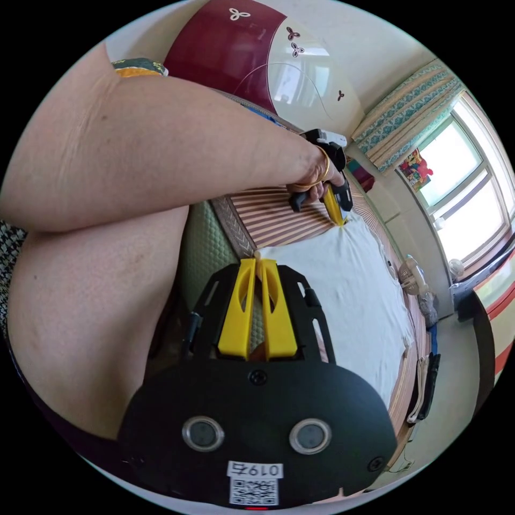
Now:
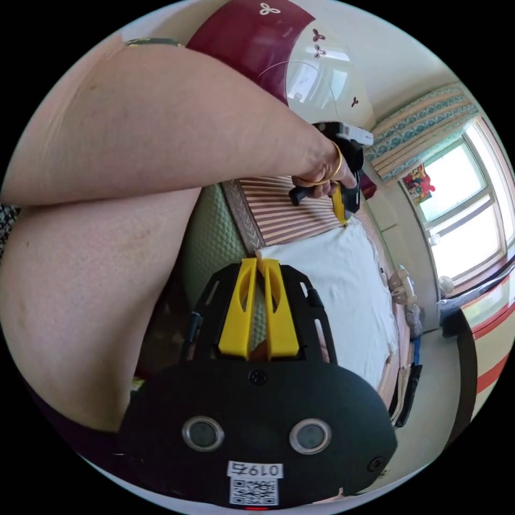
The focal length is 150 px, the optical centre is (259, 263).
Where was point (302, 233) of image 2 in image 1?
[299, 234]
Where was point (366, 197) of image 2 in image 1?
[365, 190]
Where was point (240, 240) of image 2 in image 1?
[231, 249]
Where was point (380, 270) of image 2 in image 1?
[387, 263]
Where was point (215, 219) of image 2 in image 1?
[206, 231]
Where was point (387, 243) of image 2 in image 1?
[392, 234]
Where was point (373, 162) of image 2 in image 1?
[368, 154]
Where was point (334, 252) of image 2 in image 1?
[335, 251]
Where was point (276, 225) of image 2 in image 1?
[270, 229]
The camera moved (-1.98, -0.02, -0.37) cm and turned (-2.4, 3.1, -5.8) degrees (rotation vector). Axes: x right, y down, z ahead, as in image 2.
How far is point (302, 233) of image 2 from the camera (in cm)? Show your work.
Match in image 1: (299, 234)
Lens distortion: small
Corrected for the turn = (299, 234) rotated by (2.4, -3.1, 5.8) degrees = (294, 232)
Disparity in x = 294 - 302 = -8 px, too small to triangulate
Estimated depth ≈ 30.7 cm
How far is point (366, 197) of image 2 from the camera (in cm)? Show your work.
Match in image 1: (365, 190)
Lens distortion: too large to triangulate
Estimated depth ≈ 151.7 cm
